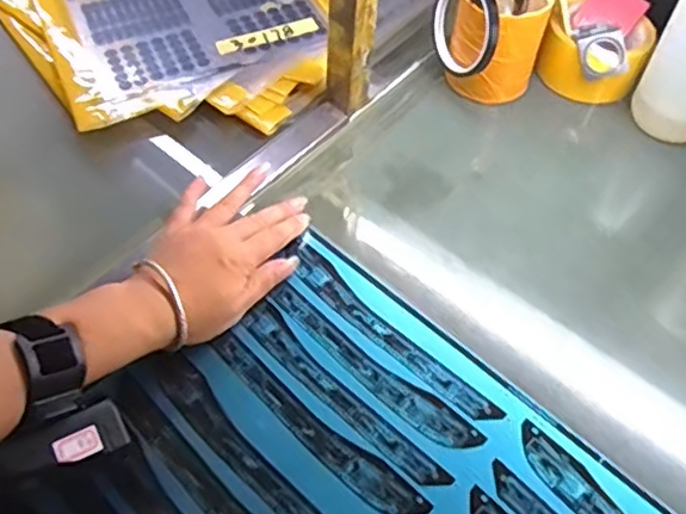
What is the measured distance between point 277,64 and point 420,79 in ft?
0.47

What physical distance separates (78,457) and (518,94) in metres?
0.50

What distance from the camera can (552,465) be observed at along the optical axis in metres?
0.47

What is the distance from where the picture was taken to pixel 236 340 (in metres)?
0.51

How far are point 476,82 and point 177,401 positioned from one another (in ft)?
1.28

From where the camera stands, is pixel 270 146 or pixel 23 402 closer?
pixel 23 402

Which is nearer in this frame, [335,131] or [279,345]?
[279,345]

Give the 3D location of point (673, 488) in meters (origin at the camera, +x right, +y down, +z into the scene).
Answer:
(0.210, 0.144, 0.474)

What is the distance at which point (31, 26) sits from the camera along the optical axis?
0.66 m

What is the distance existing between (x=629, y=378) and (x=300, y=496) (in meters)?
0.25

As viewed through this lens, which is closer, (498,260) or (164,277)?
(164,277)

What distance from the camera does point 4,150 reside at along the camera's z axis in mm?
616

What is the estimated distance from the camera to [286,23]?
68.0cm

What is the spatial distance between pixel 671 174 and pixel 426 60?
0.826 ft

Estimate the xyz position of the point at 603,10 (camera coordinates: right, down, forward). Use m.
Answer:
(0.251, -0.242, 0.655)

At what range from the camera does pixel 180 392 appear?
0.49 metres

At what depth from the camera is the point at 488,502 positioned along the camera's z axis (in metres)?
0.46

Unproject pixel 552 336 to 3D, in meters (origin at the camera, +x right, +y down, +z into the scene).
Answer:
(0.155, 0.056, 0.533)

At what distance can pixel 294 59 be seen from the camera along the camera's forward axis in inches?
25.75

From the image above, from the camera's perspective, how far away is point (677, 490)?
0.47 metres

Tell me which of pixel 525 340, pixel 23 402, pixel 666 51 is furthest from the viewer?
pixel 666 51

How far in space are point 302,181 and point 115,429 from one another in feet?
0.88

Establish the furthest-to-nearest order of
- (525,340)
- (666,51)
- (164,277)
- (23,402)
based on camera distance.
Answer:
(666,51), (525,340), (164,277), (23,402)
